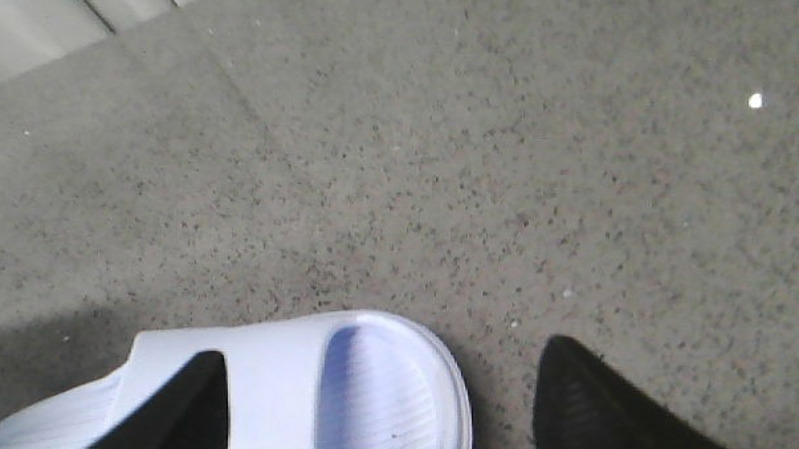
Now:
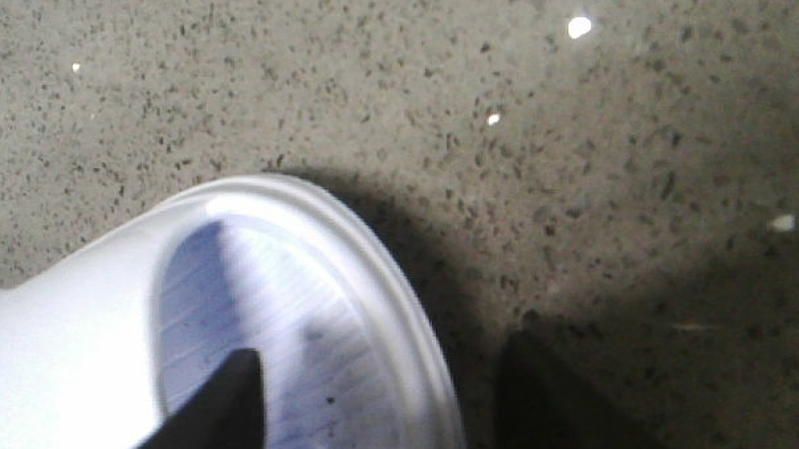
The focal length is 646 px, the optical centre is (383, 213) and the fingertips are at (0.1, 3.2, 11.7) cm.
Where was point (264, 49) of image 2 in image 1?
[395, 257]
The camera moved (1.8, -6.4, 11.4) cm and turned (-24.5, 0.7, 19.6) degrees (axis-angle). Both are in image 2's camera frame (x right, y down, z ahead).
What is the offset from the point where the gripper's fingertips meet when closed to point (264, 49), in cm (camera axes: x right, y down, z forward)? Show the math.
Same point in image 1: (395, 257)
Lens distortion: small
Corrected for the turn = (395, 257) rotated by (24.5, -0.7, -19.6) degrees = (353, -30)
Disparity in x = 353 − 264 = 89 px
Pixels from centre = 353 − 383 = -30 px
Depth = (focal length × move right − pixels from centre × move ahead) ÷ disparity = (646 × 1.8 − (-30) × 11.4) ÷ 89 = (1162.8 − (-342)) ÷ 89 = 1504.8 ÷ 89 = 16.9 cm
Right of the camera = (x − centre x) × depth ÷ focal length = (264 − 383) × 16.9 ÷ 646 = -3.1 cm
Down from the camera = (y − centre y) × depth ÷ focal length = (49 − 213) × 16.9 ÷ 646 = -4.3 cm
From the fingertips = (right, down, depth) − fingertips = (-3.1, -4.3, 16.9) − (0.1, 3.2, 11.7) = (-3.2, -7.5, 5.2) cm
Between the fingers? no
